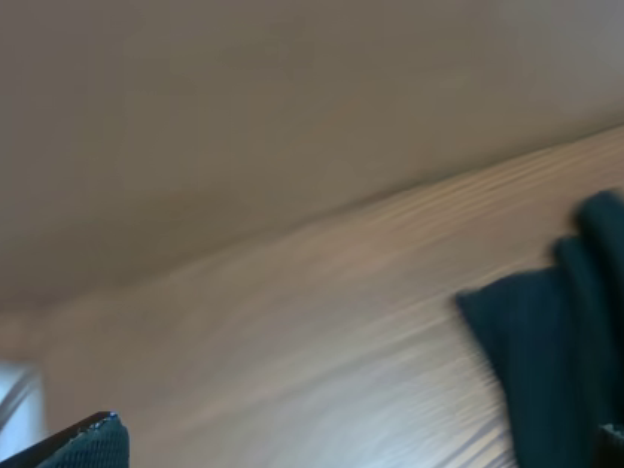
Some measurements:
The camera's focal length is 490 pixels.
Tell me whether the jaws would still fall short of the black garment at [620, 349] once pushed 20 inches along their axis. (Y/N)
N

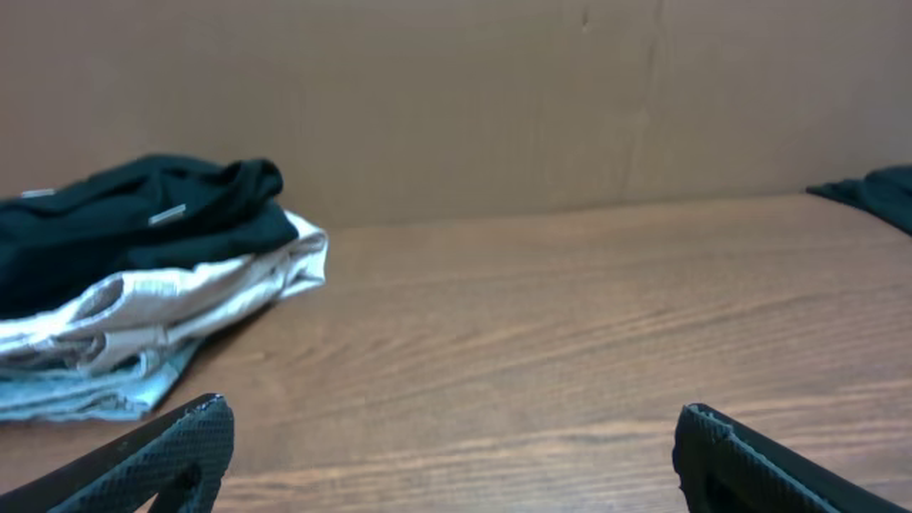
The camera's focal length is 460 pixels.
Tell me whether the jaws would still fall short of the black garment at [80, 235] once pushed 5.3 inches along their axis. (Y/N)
Y

